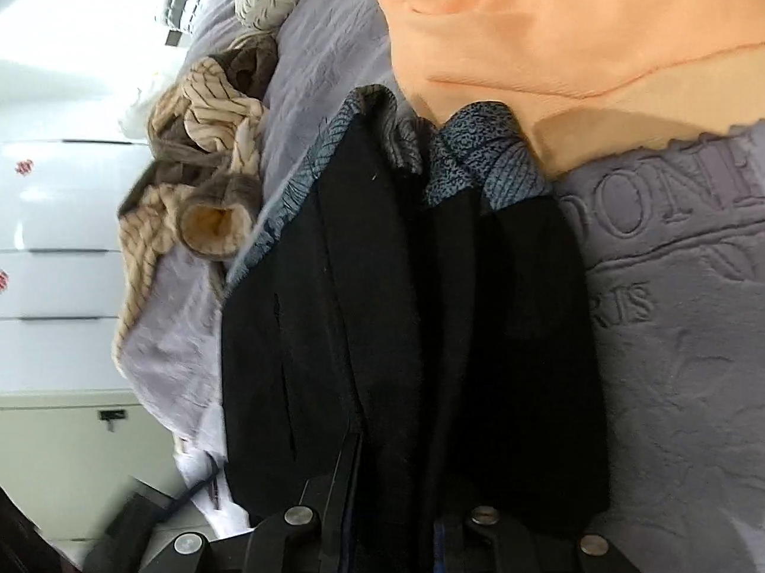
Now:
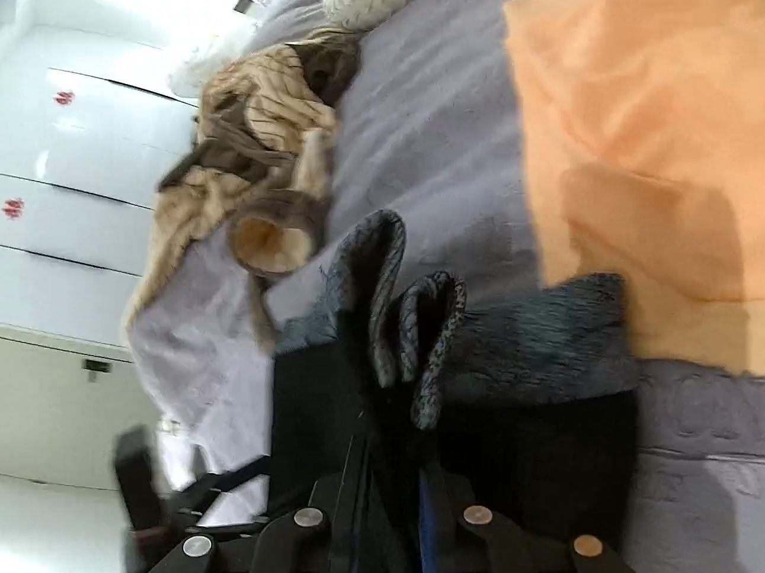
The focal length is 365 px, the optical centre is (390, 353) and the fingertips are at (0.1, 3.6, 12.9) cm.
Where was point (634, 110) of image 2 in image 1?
out of view
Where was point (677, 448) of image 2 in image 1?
[625, 253]
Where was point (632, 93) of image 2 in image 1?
out of view
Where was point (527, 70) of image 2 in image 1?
out of view
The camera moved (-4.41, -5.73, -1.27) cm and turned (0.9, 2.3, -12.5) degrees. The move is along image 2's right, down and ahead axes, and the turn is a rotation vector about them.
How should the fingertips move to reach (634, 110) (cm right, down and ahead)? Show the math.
In image 1: out of view, so can't triangulate
Depth by eye ≈ 12.5 cm
Right of the camera ≈ 12.7 cm
Down from the camera ≈ -12.7 cm
Offset = (right, down, depth) - fingertips = (12.7, -12.7, 12.5) - (0.1, 3.6, 12.9) = (12.6, -16.3, -0.4) cm
Would closing now pinch that exact spot? no
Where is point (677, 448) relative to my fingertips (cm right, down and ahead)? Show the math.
In image 1: (625, 253)
Lens distortion: too large to triangulate
Depth by eye ≈ 12.1 cm
Right of the camera ≈ 12.8 cm
Down from the camera ≈ 4.3 cm
Offset = (right, down, depth) - fingertips = (12.8, 4.3, 12.1) - (0.1, 3.6, 12.9) = (12.7, 0.7, -0.8) cm
Would closing now pinch that exact spot? no
